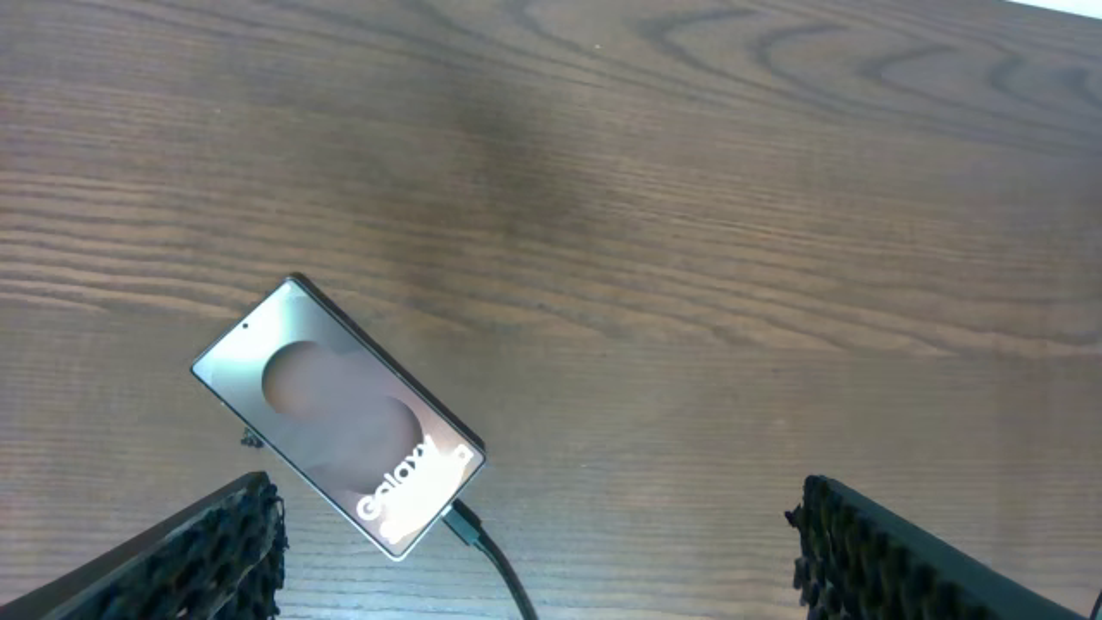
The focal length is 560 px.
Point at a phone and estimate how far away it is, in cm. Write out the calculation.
Location: (300, 372)
Edge pixels: (241, 319), (445, 508)
Span in pixels = sqrt((445 - 241)^2 + (508 - 319)^2) = 278 px
Physical span ≈ 16.4 cm
Depth = focal length * physical span / span in pixels = 560 * 16.4 / 278 = 33.0 cm
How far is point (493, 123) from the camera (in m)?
0.40
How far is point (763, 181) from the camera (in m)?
0.44
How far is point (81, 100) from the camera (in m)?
0.35
